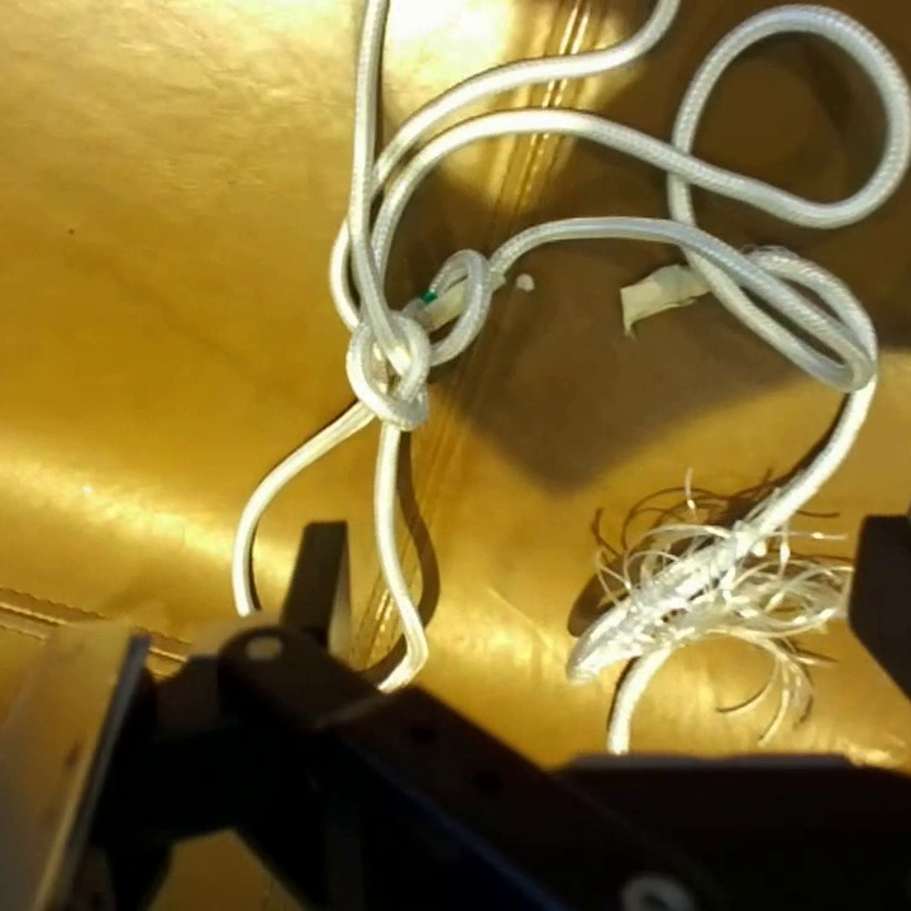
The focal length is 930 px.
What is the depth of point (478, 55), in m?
0.254
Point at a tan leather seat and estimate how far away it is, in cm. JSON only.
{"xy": [94, 147], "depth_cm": 28.3}
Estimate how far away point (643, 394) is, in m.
0.288
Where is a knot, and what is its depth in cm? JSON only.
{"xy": [386, 375], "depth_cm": 28.4}
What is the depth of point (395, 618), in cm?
33.6
